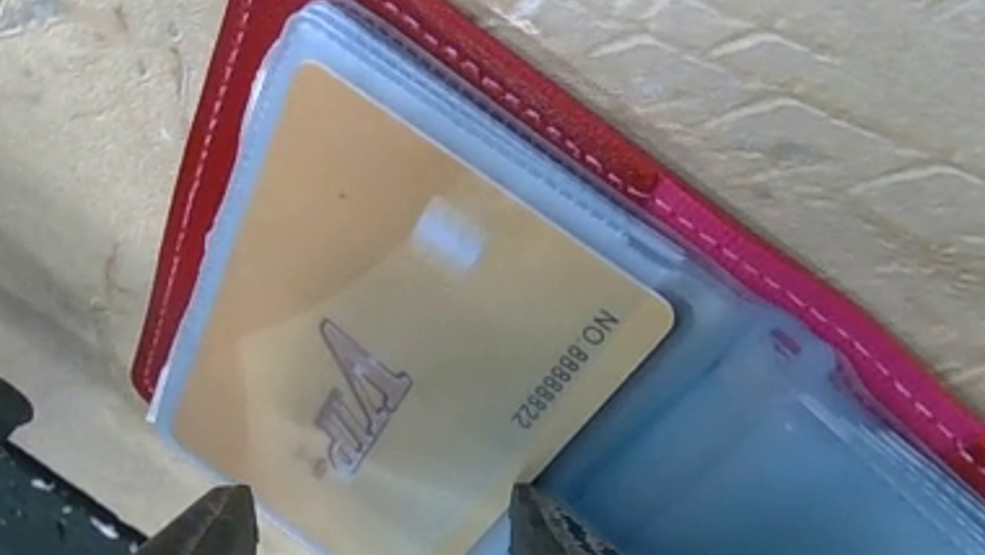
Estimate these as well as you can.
For moving the gold card to the card holder located at x=784, y=468, state the direction in the image: up or down. -> down
Is my hand over to the left of the card holder located at x=784, y=468? -> yes
When the card holder located at x=784, y=468 is moved to the gold card, does it go right or left in the photo? -> left
